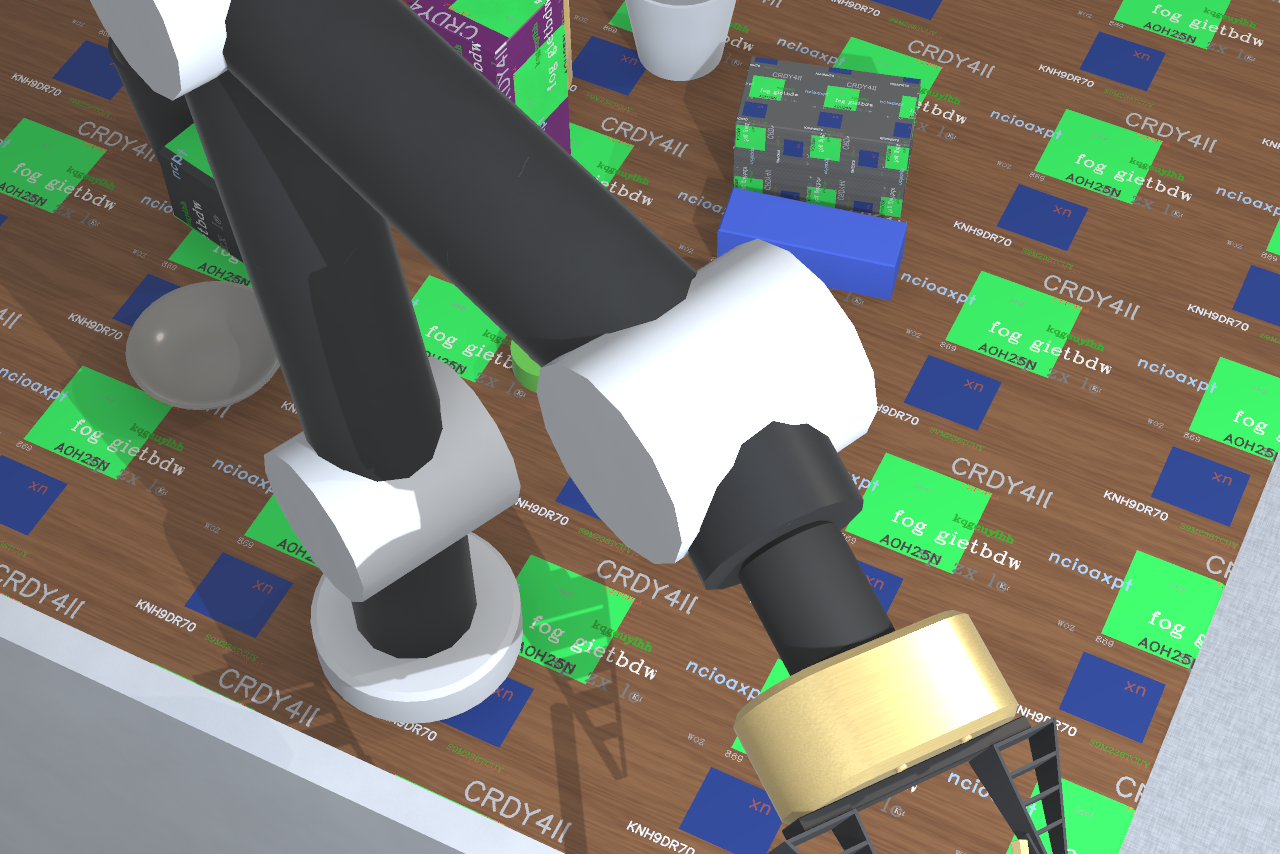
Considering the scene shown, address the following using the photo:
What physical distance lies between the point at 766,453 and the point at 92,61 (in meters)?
0.947

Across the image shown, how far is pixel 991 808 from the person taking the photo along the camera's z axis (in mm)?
1285

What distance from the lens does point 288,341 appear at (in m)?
1.106

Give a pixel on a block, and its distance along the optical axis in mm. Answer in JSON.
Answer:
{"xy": [819, 239], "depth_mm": 1492}

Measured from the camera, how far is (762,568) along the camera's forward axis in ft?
2.886

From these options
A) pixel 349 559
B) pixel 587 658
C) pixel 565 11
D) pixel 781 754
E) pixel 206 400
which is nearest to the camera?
pixel 781 754

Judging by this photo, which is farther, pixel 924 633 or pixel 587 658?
pixel 587 658

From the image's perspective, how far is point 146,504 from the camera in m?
1.416

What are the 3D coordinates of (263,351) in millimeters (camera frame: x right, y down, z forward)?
(-254, -51, 1479)

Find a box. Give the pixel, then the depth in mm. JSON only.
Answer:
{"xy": [825, 135], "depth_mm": 1500}

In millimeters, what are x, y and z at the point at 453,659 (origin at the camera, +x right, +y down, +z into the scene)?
(-111, 138, 1307)

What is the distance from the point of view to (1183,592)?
1.370 meters

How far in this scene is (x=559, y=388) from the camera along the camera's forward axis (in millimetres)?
899

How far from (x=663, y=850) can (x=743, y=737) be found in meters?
0.431

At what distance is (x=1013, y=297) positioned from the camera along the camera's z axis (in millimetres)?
1509

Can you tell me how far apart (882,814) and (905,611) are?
0.458 feet

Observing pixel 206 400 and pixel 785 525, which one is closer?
pixel 785 525

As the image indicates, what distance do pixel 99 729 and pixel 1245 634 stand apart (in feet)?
4.625

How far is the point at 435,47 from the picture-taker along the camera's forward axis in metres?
0.938
